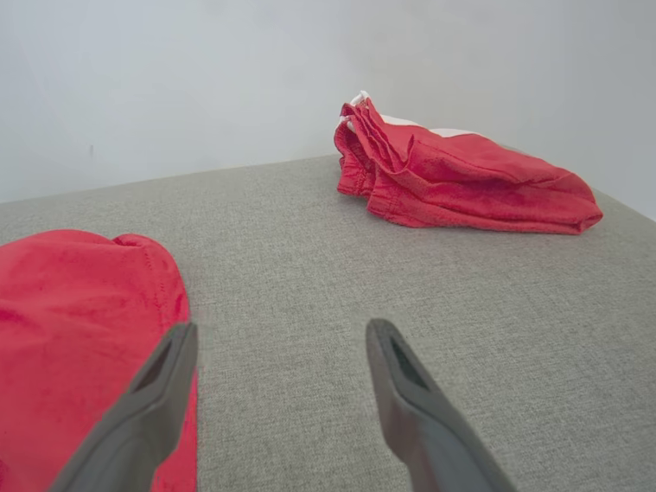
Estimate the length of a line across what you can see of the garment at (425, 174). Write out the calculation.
Real span ≈ 19.7 cm
Edges: (334, 141), (581, 232)
Apparent span = sqrt((581 - 334)^2 + (232 - 141)^2) = 263 px
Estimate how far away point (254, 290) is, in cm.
24.8
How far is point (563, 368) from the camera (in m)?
0.198
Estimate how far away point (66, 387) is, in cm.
17.2
